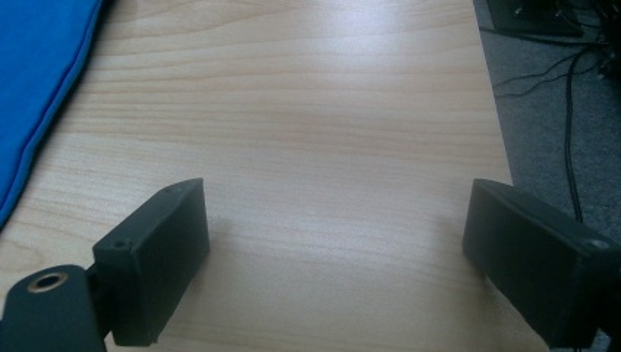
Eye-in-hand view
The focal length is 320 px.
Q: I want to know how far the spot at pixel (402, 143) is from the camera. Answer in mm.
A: about 121 millimeters
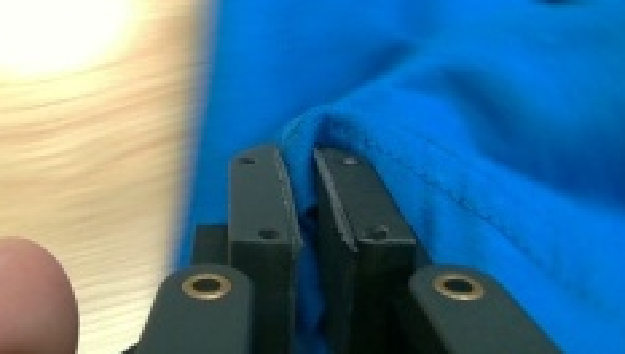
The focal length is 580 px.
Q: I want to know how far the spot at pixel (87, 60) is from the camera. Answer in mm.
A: about 157 millimeters
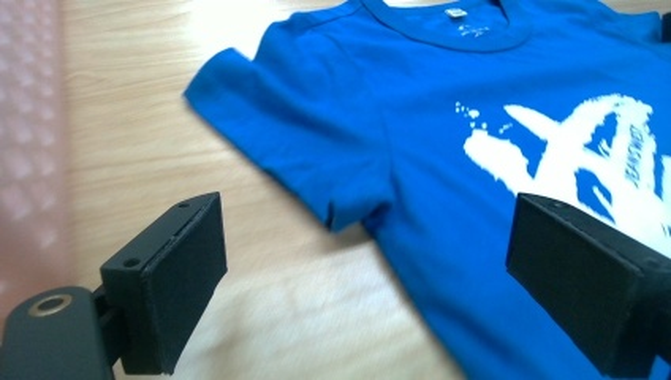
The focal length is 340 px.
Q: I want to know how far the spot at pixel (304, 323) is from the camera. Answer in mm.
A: about 119 millimeters
